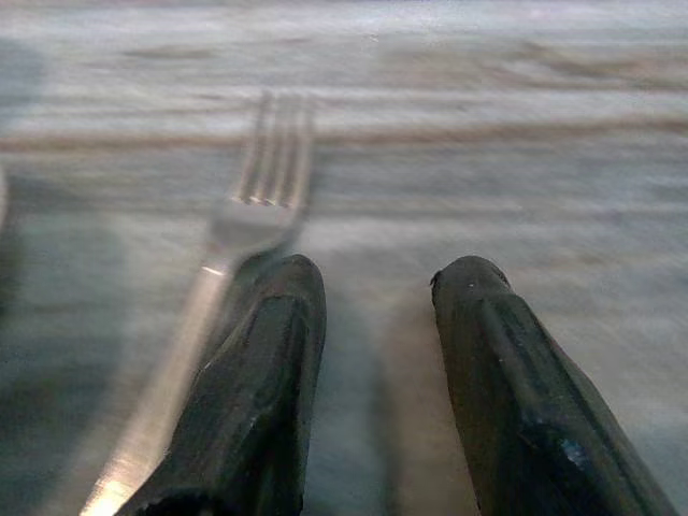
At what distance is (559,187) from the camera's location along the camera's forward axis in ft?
0.428

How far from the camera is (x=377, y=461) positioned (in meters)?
0.082

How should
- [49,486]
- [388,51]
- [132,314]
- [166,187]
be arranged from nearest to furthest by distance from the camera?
[49,486]
[132,314]
[166,187]
[388,51]

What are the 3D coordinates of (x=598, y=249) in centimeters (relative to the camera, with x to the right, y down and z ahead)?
(6.8, 0.0, 11.5)

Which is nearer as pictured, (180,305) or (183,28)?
(180,305)

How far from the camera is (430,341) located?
0.098 m

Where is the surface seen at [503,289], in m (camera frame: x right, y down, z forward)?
(0.031, 0.007, 0.083)

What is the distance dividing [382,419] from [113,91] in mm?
159

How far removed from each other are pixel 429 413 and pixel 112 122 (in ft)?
0.474

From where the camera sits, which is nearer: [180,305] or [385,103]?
[180,305]

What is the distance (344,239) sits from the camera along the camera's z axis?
4.66 inches

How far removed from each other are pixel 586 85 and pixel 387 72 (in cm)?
7.7

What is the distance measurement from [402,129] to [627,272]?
0.080 metres

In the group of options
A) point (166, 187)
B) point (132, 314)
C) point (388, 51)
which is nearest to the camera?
point (132, 314)

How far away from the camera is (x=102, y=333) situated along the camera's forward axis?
0.098 metres

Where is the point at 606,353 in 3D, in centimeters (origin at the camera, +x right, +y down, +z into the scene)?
(5.9, 2.3, 9.6)

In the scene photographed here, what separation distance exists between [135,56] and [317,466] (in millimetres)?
184

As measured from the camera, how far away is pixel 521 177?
13.3 centimetres

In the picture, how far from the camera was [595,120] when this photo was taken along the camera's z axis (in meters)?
0.153

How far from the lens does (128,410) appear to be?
86mm

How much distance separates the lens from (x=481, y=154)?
0.461ft

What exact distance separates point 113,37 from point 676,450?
0.247m
